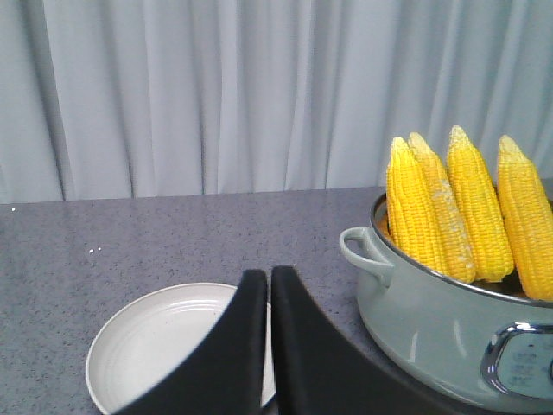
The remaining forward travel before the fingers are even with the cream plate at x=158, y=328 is 279 millimetres.
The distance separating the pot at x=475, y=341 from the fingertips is 297 millimetres.
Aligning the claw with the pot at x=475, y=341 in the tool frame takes 170 millimetres right and 170 millimetres down.
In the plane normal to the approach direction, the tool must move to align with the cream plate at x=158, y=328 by 113 millimetres left and 241 millimetres down.
